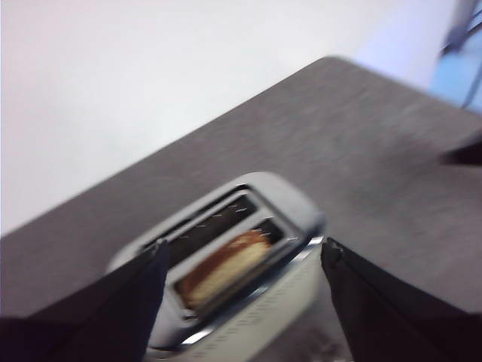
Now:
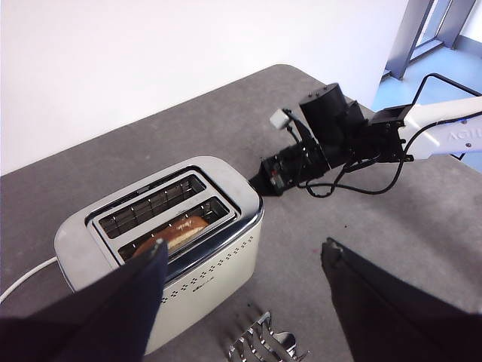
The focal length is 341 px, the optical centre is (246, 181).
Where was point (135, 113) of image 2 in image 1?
[181, 128]
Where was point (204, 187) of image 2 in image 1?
[257, 208]
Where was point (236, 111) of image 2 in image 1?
[283, 114]
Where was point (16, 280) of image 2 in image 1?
hidden
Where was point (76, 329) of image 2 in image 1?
on the gripper
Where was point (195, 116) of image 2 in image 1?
[241, 124]
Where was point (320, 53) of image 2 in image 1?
[370, 38]
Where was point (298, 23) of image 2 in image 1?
[343, 11]
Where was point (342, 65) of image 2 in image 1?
[395, 48]
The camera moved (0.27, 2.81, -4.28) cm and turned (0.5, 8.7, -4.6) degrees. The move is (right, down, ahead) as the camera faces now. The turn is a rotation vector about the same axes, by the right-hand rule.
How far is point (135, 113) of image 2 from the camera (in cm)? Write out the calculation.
Match in image 1: (181, 128)
Lens distortion: small
With the camera's turn undone = (181, 128) rotated by (-0.5, -8.7, 4.6) degrees = (130, 122)
Parallax in y = 122 - 113 = 9 px, too small to triangulate
Estimated depth ~ 83.5 cm
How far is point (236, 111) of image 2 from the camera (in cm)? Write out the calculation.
Match in image 1: (283, 114)
Lens distortion: small
With the camera's turn undone = (283, 114) rotated by (-0.5, -8.7, 4.6) degrees = (236, 119)
Parallax in y = 119 - 111 = 8 px, too small to triangulate
Estimated depth ~ 91.7 cm
